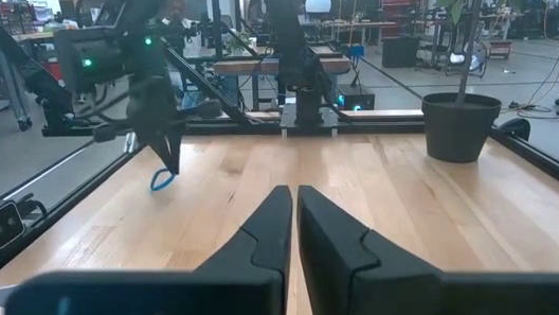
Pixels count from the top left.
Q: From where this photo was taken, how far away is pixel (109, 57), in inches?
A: The camera is 16.1 in from pixel (109, 57).
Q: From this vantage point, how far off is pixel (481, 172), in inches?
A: Roughly 22.6 in.
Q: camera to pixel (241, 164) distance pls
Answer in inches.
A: 24.3 in from the camera.
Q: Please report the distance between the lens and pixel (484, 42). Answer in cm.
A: Its depth is about 429.7 cm.
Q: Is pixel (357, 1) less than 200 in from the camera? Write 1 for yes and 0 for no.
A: 1
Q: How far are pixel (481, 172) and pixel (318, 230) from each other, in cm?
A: Around 58.4 cm.
